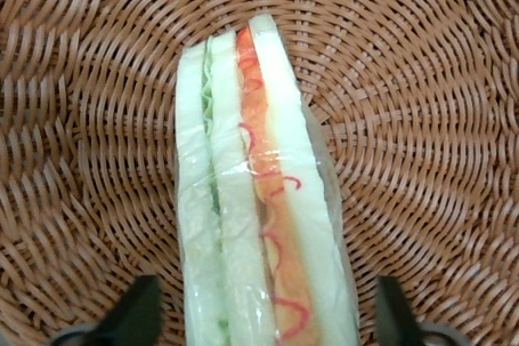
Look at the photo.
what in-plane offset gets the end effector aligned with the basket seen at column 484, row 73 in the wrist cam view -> 0.104 m to the right, 0.079 m up
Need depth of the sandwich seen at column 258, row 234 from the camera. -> 0.139 m
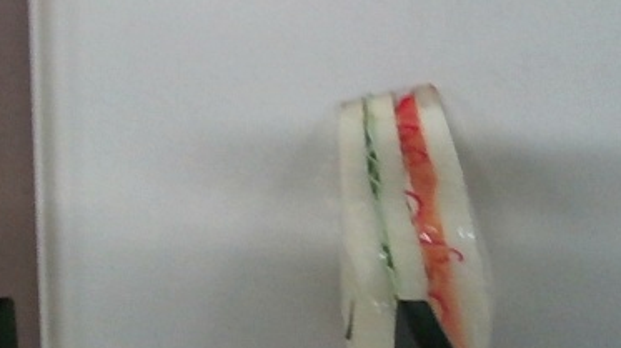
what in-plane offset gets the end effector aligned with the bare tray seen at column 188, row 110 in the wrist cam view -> 0.023 m to the left, 0.020 m up
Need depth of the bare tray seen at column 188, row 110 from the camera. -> 0.330 m
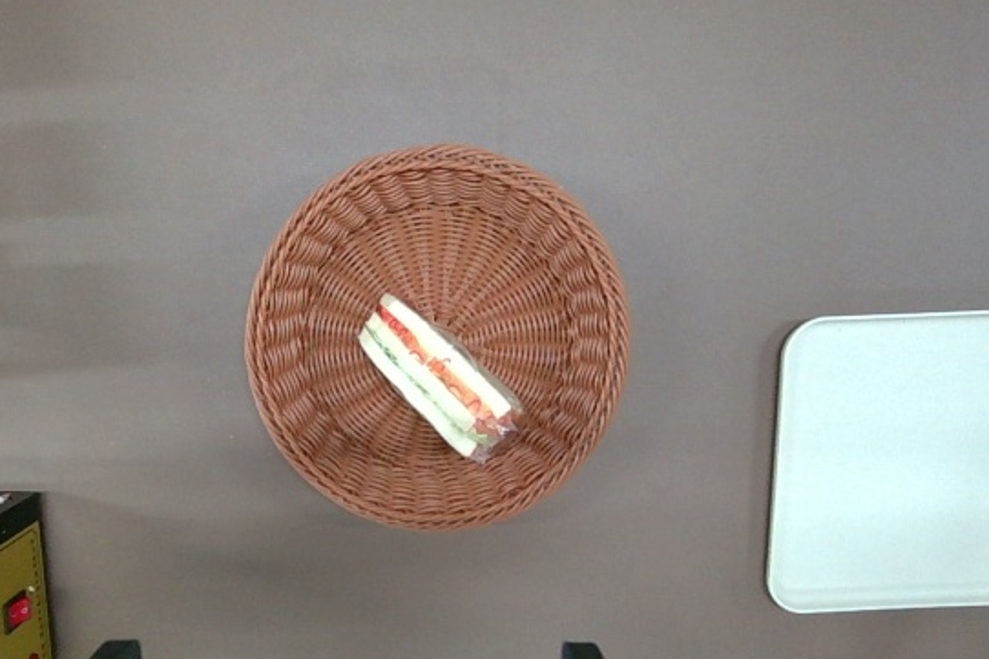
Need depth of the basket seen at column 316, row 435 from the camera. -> 0.581 m
